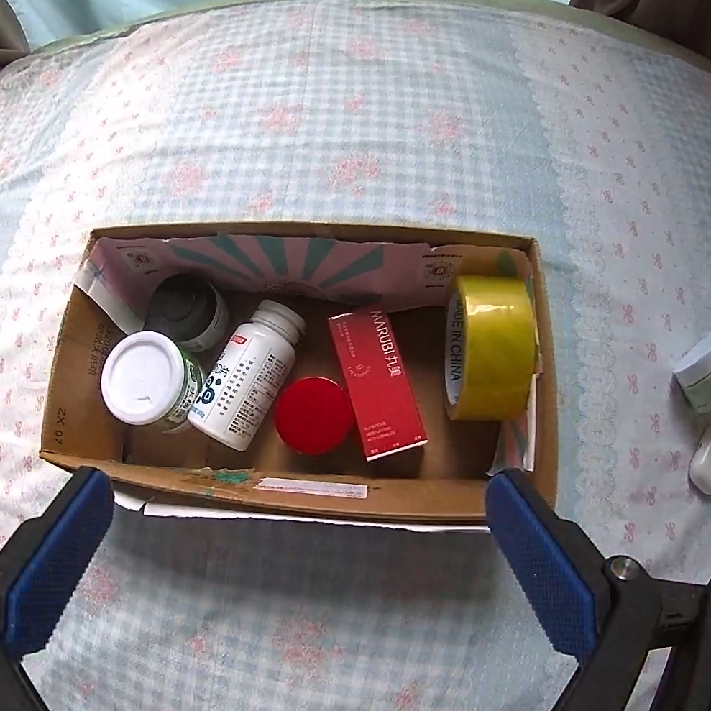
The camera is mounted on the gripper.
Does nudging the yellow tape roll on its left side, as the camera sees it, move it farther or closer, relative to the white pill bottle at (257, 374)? Farther
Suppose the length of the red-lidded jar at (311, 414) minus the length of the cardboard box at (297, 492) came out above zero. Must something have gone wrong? Yes
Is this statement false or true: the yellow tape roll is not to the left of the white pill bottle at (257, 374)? True
